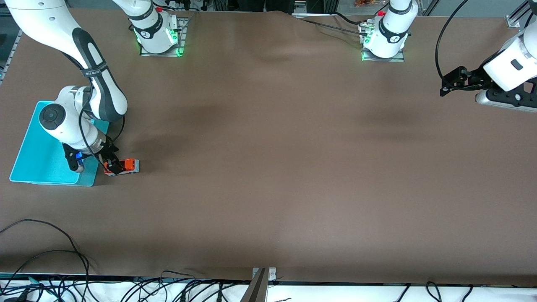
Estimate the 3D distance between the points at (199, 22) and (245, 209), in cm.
91.5
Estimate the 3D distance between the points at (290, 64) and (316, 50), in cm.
14.4
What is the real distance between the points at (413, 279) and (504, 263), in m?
0.342
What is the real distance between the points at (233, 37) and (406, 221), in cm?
107.2
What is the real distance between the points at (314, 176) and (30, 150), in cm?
109.3
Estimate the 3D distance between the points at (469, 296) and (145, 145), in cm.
131.6
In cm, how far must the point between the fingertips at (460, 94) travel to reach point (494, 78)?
20.4
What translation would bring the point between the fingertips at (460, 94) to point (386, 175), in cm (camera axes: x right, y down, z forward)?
-2.8, 24.0, 37.3
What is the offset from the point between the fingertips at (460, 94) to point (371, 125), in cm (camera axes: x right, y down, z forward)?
-6.2, 3.6, 44.0
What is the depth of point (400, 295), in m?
0.946
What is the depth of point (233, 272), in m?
0.957
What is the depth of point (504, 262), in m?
0.978
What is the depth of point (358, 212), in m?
1.026
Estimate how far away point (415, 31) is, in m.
1.291
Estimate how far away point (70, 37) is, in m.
0.670
